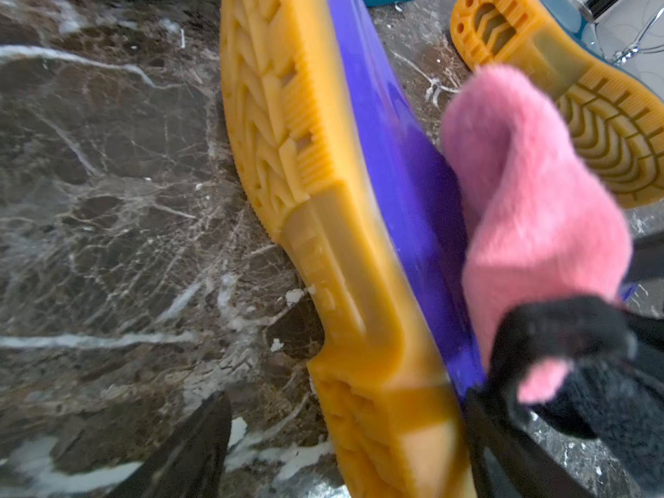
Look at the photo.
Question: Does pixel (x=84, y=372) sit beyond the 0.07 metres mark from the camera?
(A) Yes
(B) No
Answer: A

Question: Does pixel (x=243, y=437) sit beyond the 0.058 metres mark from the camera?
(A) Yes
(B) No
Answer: A

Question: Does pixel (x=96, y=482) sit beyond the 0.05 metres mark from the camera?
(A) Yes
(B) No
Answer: A

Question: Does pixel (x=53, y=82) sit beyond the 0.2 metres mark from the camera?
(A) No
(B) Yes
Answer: A

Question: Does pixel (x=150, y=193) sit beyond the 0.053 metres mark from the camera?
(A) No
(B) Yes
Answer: B

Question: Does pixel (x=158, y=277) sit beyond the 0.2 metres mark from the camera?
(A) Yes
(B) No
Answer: B

